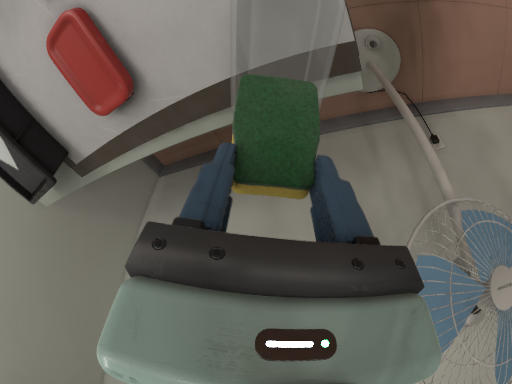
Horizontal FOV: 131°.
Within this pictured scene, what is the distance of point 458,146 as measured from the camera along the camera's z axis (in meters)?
0.70

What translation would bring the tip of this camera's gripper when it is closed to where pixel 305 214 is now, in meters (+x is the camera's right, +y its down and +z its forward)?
(0.184, 0.107, 0.719)

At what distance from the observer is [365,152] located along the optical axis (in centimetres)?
91.4

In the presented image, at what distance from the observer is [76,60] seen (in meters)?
0.20

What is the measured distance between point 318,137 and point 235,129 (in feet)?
0.19

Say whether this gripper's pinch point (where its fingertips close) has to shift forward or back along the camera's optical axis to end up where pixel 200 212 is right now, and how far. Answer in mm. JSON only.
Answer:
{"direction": "back", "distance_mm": 65}

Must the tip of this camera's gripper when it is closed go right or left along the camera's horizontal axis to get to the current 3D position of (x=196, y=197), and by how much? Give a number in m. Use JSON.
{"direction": "left", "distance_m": 0.038}

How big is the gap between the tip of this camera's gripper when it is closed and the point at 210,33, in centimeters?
17.8

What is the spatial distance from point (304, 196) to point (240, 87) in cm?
9.8

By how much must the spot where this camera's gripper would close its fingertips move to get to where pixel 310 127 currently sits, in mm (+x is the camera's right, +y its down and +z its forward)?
(27, -29, 1)

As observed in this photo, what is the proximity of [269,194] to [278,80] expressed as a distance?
0.305 ft

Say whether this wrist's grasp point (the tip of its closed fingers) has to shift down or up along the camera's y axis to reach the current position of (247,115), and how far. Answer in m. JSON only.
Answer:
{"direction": "up", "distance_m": 0.037}

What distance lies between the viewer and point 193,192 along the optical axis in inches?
3.82

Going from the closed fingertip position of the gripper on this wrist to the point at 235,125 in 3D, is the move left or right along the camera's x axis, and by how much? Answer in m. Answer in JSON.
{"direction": "left", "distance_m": 0.027}

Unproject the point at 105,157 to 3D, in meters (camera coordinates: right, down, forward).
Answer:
(-0.314, -0.072, 0.391)

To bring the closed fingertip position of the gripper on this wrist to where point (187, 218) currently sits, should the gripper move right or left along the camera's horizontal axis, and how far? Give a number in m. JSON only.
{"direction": "left", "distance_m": 0.039}

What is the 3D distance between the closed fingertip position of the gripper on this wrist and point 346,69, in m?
0.17

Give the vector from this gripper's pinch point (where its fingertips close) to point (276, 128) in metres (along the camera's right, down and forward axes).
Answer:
(0.002, -0.027, 0.000)

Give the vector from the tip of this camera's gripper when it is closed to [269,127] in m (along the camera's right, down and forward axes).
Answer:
(-0.003, -0.028, 0.000)

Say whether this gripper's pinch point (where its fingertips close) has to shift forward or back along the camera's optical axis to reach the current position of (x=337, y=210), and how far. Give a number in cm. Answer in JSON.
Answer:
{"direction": "back", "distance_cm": 5.3}
